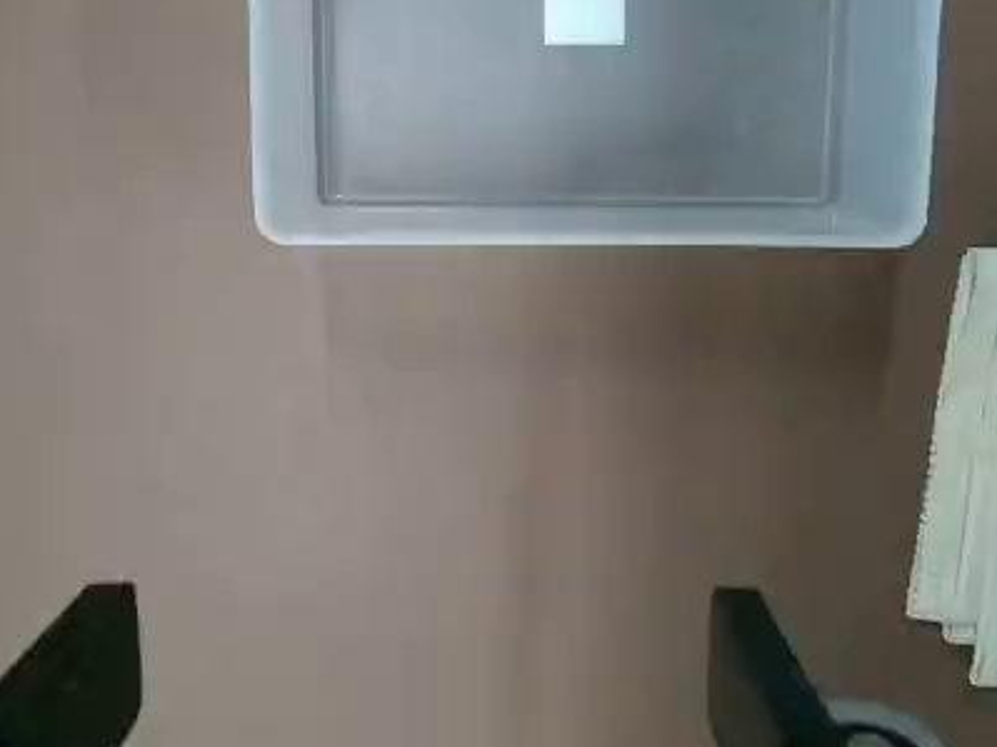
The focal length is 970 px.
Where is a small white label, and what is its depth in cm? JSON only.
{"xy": [585, 11], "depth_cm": 55.1}
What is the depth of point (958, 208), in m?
0.561
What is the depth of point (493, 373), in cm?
57.9
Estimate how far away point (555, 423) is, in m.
0.582
